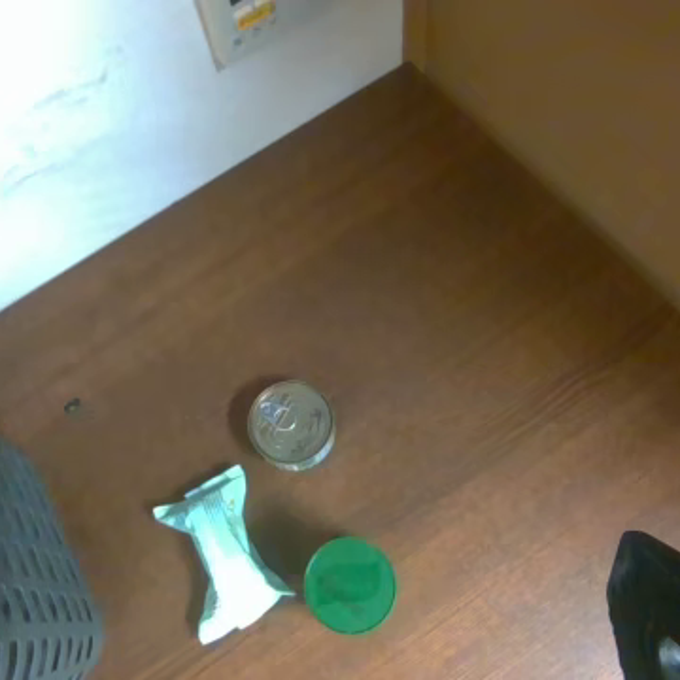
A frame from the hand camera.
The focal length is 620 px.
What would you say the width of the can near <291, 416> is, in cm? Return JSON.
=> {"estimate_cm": 7.9}
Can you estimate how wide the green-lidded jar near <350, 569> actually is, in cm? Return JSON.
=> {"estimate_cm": 6.4}
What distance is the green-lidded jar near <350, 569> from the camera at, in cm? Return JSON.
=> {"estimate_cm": 43.7}
